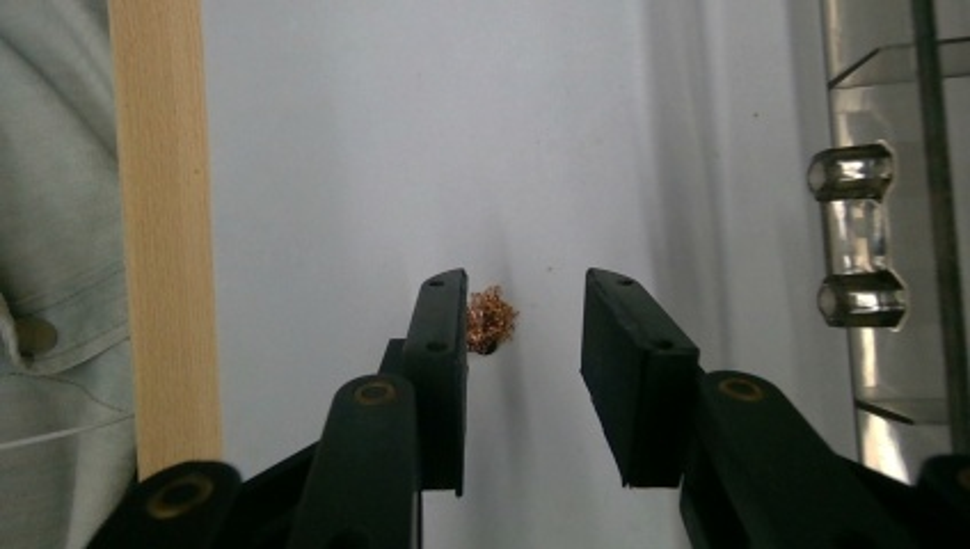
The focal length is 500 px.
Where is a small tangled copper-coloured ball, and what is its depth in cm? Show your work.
Pixel: (493, 319)
Endpoints: (491, 287), (491, 353)
Span in the image = 353 − 287 = 66 px
Real span ≈ 1.9 cm
Depth = focal length × real span ÷ span in the image = 500 × 1.9 ÷ 66 = 14.4 cm
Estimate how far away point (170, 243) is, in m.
0.167
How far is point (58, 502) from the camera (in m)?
0.179
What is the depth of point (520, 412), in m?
0.144
